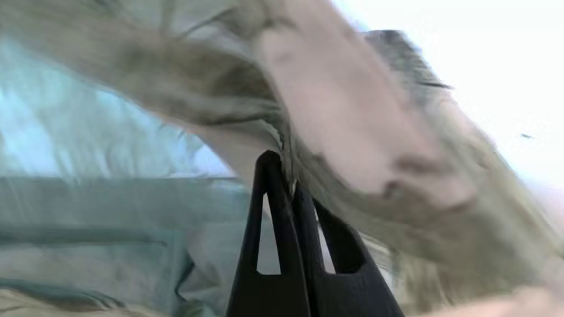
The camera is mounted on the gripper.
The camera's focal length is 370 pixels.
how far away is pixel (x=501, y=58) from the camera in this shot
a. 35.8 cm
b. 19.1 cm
b.
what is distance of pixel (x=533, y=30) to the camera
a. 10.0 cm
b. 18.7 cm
b.
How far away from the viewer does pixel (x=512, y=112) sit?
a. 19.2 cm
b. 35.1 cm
a.
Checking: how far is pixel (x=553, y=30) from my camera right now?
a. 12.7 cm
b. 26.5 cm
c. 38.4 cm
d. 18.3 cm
d.
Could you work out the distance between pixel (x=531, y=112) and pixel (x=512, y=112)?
0.9 cm
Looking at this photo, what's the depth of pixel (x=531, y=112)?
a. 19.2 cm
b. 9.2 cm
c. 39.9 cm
a.
